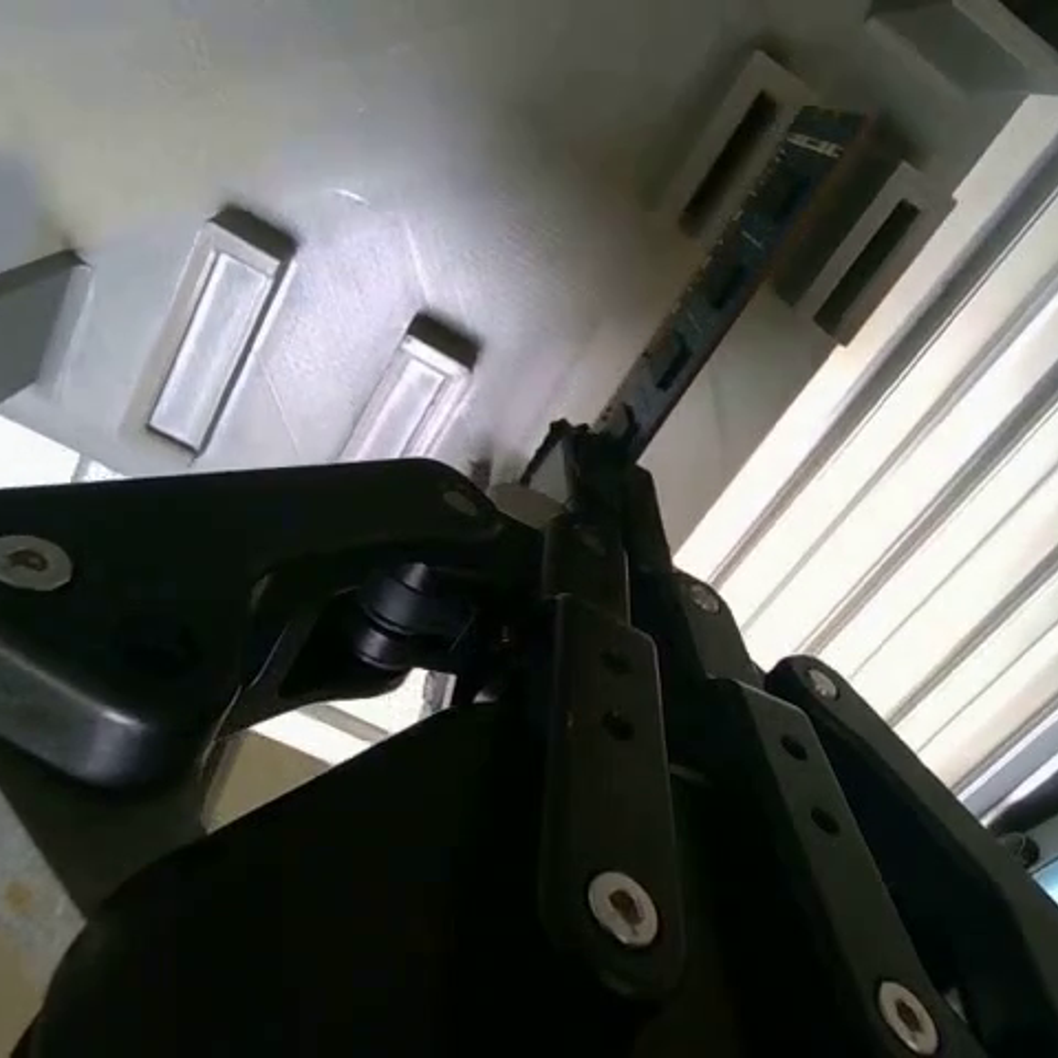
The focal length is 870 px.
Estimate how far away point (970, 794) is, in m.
0.29
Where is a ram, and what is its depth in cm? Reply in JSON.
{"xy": [730, 256], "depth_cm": 14.7}
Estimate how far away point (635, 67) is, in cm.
17.9
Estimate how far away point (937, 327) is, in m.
0.21
